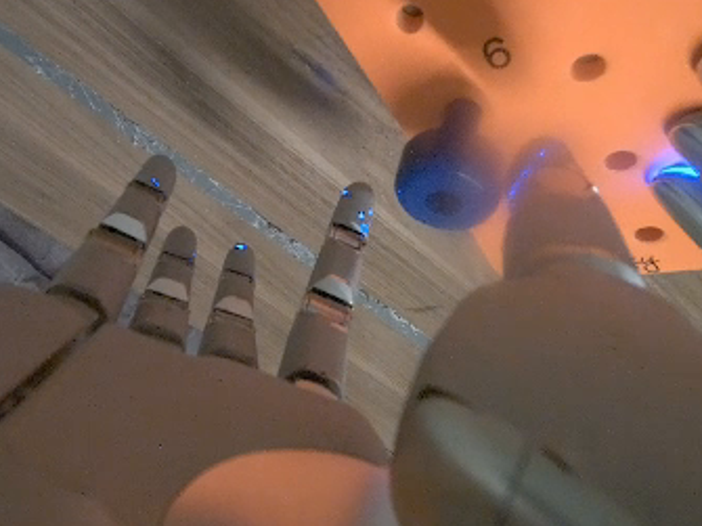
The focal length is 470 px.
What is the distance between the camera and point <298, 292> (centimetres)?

35.4

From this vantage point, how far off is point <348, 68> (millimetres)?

186

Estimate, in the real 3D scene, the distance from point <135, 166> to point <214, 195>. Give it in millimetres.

57

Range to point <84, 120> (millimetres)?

259

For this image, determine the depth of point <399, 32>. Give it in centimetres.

15.8

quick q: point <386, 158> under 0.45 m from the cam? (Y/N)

Y

